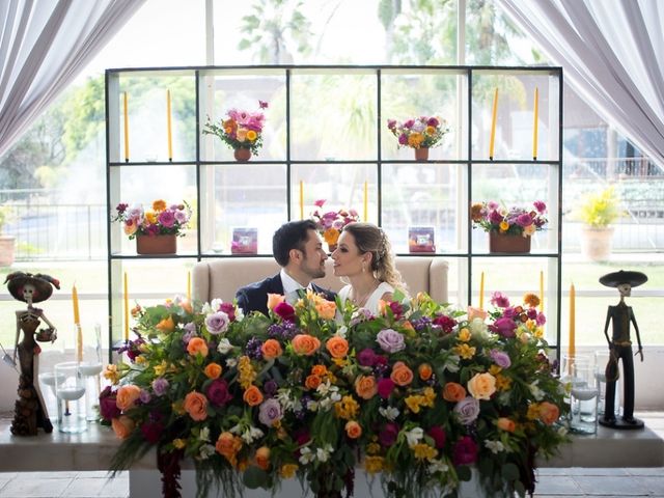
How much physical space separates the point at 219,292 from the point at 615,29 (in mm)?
2467

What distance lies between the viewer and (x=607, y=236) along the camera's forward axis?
517 centimetres

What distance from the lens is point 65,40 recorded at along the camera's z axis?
4699 millimetres

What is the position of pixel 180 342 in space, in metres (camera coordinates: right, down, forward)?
(-0.35, 0.22, 2.09)

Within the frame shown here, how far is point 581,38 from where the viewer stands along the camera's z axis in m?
4.68

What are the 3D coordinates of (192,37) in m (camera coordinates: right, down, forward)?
(-0.79, -1.19, 5.07)

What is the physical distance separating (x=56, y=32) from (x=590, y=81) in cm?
279

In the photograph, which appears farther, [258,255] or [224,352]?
[258,255]

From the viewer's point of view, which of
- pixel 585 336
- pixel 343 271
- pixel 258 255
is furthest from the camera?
pixel 585 336

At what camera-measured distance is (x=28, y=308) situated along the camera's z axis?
96.0 inches

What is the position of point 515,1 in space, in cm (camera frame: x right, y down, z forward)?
(96, -130, 473)

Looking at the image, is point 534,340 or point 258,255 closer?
point 534,340

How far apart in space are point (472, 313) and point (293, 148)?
121 inches

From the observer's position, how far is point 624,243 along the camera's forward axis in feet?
17.1

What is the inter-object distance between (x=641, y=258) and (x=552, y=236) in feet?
2.91

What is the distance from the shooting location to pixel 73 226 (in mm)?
5211

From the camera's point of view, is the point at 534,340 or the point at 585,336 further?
the point at 585,336

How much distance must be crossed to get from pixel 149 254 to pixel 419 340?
271 centimetres

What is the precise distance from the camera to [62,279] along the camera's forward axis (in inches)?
212

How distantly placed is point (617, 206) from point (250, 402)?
3.74 metres

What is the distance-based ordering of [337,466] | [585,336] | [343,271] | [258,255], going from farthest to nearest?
1. [585,336]
2. [258,255]
3. [343,271]
4. [337,466]

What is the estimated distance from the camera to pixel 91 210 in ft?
17.0

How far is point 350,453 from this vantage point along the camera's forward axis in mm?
1915
